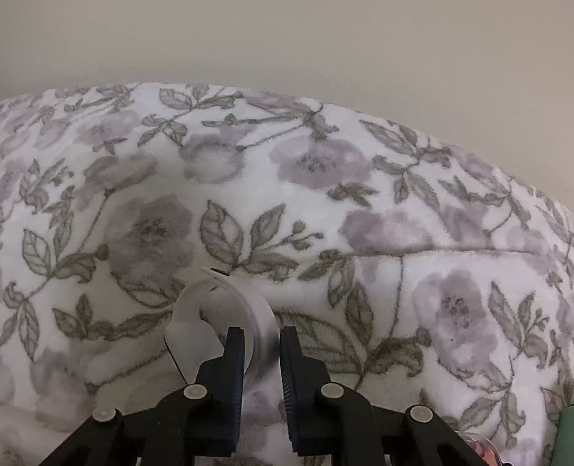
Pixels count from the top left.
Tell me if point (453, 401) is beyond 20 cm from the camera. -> no
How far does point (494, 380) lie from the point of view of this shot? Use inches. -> about 5.4 in
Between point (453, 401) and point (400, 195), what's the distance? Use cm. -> about 14.8 cm
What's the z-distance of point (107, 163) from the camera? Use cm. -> about 21.0 cm
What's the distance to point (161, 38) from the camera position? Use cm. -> about 26.0 cm
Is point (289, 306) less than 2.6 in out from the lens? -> no
